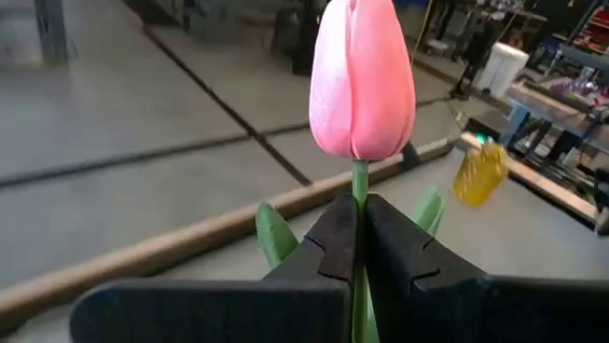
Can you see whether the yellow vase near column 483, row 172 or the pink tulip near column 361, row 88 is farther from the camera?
the yellow vase
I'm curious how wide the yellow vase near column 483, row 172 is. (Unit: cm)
6.5 cm
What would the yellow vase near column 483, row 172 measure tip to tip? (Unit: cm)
10.9 cm
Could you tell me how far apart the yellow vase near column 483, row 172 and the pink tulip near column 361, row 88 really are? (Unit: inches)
21.1 in
